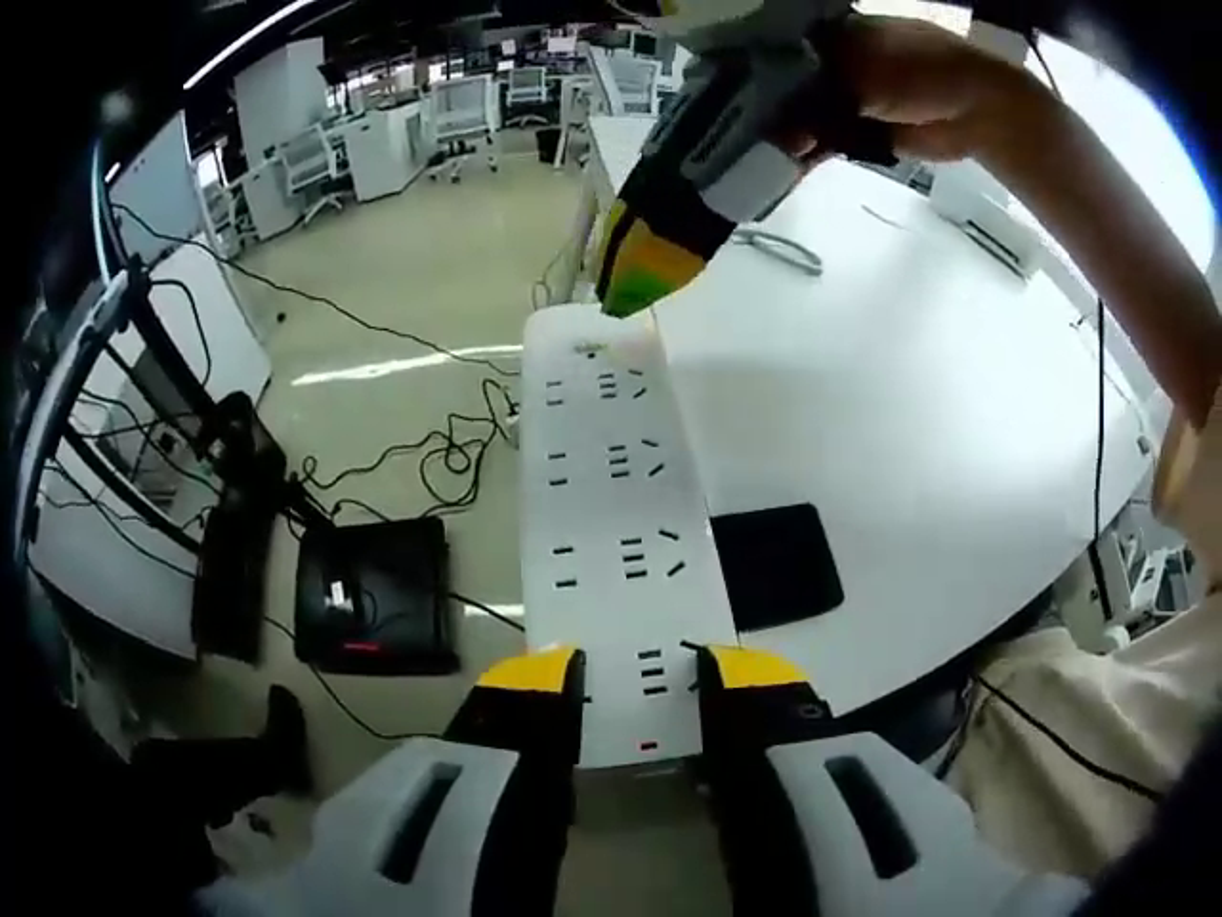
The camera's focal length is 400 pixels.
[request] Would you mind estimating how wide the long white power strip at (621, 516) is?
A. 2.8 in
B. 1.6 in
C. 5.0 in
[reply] A. 2.8 in
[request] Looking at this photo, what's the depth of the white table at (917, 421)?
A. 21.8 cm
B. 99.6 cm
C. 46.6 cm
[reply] A. 21.8 cm
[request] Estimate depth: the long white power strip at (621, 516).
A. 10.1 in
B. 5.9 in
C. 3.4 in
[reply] B. 5.9 in
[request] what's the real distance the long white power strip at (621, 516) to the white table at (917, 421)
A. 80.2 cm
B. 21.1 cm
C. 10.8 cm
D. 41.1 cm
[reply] B. 21.1 cm
